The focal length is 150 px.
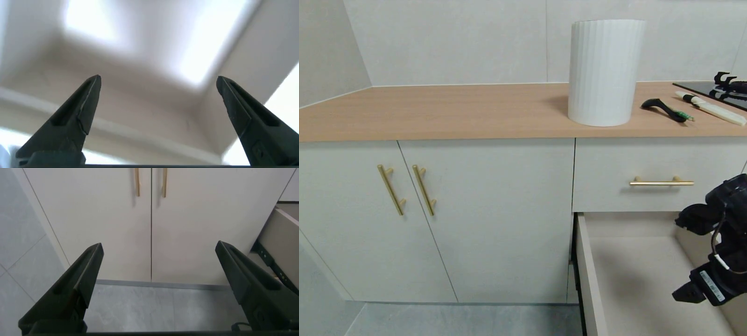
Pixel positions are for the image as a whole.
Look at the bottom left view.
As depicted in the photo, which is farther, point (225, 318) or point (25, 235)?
point (225, 318)

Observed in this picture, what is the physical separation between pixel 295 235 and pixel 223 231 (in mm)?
192

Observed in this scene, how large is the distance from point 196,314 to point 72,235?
67.0cm

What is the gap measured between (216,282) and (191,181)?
49.1 cm

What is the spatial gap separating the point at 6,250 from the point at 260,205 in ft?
2.651

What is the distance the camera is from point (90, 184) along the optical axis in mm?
466

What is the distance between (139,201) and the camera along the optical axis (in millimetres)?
491

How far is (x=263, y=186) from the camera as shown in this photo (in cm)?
43.3

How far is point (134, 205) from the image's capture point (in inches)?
19.75

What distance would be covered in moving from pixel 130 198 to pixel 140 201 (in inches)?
1.30

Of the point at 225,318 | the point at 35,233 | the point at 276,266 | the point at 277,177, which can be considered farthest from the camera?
the point at 225,318

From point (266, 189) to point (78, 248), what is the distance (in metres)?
0.706

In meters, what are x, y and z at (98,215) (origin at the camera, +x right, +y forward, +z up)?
(-0.179, 0.536, 0.138)

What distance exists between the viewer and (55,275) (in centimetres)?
66.6

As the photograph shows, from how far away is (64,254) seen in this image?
675mm

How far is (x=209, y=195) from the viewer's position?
46.1 centimetres

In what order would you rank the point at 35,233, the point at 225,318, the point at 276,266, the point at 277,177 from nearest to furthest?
1. the point at 277,177
2. the point at 276,266
3. the point at 35,233
4. the point at 225,318

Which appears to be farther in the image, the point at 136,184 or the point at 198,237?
the point at 198,237

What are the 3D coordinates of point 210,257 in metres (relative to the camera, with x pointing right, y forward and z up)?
(0.256, 0.628, -0.015)

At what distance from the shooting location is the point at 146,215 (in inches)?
20.60

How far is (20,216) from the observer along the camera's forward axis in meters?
0.495

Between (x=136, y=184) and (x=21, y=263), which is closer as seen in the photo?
(x=136, y=184)

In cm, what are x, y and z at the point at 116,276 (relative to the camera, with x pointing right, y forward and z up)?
(-15.8, 74.8, -11.1)
